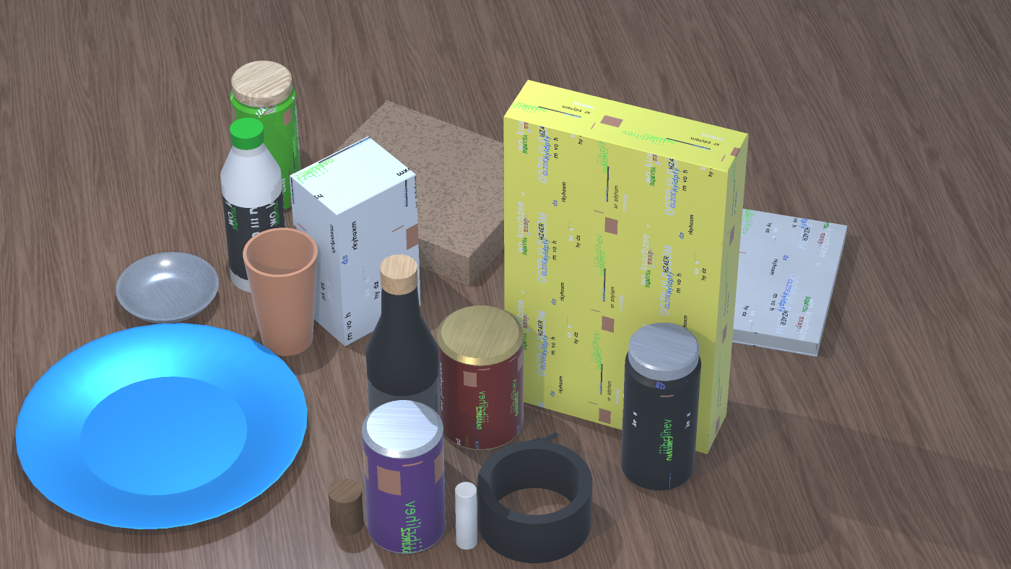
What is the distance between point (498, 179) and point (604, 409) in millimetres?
309

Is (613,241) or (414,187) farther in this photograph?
(414,187)

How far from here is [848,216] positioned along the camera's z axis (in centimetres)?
242.4

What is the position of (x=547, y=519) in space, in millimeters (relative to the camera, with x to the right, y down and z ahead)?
(35, 192, 2066)

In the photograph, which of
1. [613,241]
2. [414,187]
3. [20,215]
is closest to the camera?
[613,241]

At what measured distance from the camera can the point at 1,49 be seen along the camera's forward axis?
8.616 ft

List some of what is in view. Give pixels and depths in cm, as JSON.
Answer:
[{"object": "box", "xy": [355, 231], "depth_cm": 221.3}, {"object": "can", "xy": [481, 377], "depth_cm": 212.8}]

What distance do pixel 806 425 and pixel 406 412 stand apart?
1.248ft

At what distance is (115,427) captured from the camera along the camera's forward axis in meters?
2.208

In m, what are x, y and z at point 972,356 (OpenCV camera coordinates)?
(0.422, 0.065, 2.279)

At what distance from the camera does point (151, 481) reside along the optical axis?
2.159 metres

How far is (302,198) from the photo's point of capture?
87.57 inches

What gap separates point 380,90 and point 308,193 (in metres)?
0.384

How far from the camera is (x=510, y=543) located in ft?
6.841

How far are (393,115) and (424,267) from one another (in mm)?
193

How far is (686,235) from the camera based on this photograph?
2.035 m

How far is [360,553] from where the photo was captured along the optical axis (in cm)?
210.3

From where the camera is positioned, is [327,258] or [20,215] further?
[20,215]
